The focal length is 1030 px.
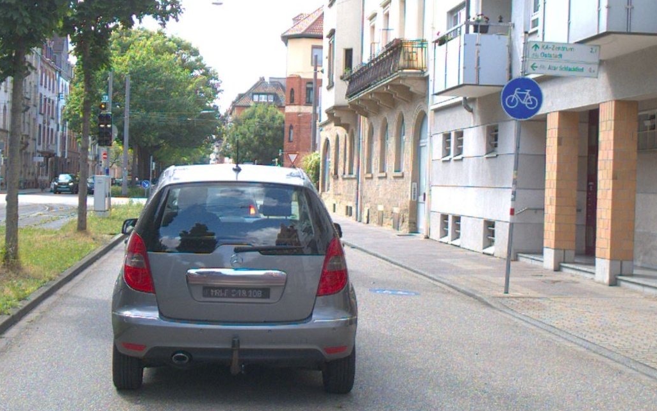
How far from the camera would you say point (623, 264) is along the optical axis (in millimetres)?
16938

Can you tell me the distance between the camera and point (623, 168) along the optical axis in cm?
1692

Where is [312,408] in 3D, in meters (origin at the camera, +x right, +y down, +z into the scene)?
(-0.11, 1.30, 7.05)

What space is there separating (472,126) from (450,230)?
3071 mm

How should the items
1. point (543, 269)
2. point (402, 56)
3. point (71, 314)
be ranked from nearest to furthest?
point (71, 314) → point (543, 269) → point (402, 56)

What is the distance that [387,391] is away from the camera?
769 centimetres

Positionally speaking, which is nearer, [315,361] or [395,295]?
[315,361]

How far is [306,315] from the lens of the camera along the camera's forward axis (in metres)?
7.06

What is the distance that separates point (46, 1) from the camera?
45.5ft

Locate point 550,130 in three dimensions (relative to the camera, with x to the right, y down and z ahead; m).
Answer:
(4.16, -1.35, 19.87)

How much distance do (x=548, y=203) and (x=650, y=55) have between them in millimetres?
4804

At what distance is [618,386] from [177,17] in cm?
1645

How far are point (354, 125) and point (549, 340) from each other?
33.2m

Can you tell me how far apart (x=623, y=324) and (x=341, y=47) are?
3249 centimetres

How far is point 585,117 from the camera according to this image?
22199mm

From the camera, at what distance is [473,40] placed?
2210cm

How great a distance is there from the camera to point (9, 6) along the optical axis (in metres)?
13.3

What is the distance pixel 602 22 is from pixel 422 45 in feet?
52.6

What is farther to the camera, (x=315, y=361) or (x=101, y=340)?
(x=101, y=340)

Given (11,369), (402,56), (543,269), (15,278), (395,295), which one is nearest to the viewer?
(11,369)

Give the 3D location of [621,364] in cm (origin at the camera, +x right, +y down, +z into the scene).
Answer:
(269, 139, 985)

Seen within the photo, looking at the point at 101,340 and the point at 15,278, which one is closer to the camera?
the point at 101,340

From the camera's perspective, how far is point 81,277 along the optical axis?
1556cm
